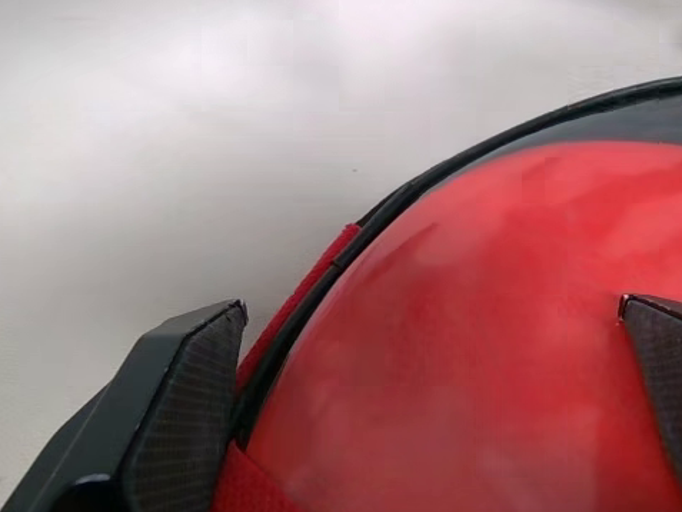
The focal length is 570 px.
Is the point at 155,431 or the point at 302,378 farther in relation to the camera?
the point at 302,378

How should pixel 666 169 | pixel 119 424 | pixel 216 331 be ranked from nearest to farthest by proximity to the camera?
pixel 119 424, pixel 216 331, pixel 666 169

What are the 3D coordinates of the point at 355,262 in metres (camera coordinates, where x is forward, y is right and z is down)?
(0.118, 0.003, 0.001)

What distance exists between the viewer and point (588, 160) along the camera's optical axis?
0.123 metres

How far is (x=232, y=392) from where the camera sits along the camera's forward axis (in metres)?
0.093

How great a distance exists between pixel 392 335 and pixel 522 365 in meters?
0.024

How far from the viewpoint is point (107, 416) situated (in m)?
0.065

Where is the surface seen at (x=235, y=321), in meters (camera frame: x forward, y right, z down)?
(0.098, -0.018, 0.011)

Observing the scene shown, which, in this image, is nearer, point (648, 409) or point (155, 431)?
point (155, 431)

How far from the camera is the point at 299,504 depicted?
0.283 ft

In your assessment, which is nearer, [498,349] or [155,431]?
[155,431]

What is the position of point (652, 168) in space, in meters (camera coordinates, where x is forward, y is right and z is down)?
(0.121, 0.069, -0.020)

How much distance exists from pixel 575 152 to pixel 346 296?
0.062 metres

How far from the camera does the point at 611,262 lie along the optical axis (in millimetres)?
109

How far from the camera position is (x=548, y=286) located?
0.351ft

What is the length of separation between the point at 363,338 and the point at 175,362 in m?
0.043

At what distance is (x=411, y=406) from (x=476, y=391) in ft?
0.039

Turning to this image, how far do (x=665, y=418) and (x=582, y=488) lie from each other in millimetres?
17

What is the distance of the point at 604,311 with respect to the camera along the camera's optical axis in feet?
0.338

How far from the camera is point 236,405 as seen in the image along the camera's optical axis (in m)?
0.098

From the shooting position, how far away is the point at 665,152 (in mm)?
124

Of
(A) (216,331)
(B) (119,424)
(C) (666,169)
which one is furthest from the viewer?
(C) (666,169)

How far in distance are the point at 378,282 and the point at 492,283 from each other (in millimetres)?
22
